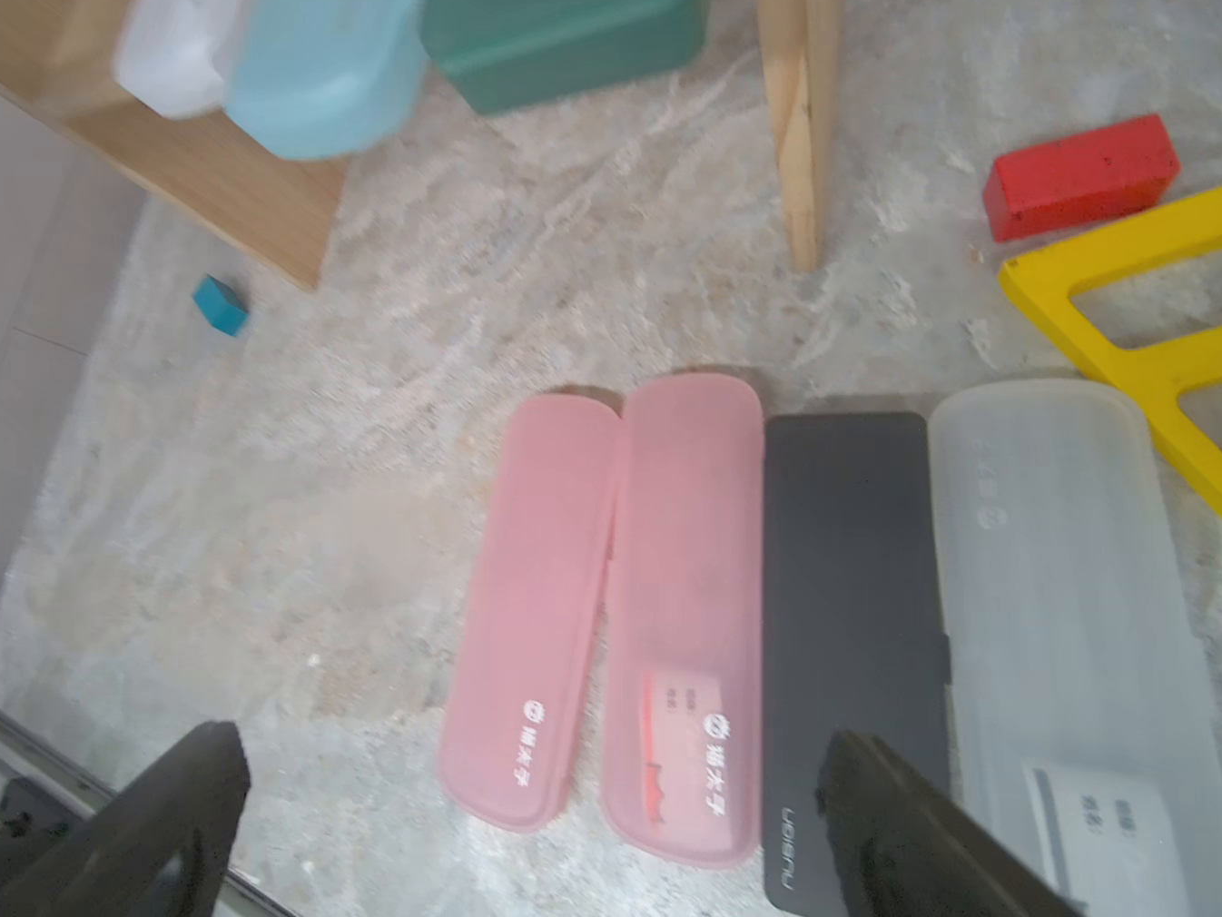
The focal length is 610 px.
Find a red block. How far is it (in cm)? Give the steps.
Location: (1080, 175)
Edges: (1069, 136), (1092, 223)
Apparent span = √((1092 − 1069)² + (223 − 136)²) = 90 px
True span ≈ 3.8 cm
Distance from the camera = focal length × true span ÷ apparent span = 610 × 3.8 ÷ 90 = 25.8 cm
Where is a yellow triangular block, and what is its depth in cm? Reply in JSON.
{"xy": [1212, 357], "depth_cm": 24.6}
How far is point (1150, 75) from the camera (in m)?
0.291
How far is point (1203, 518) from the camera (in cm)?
24.3
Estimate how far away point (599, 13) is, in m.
0.139
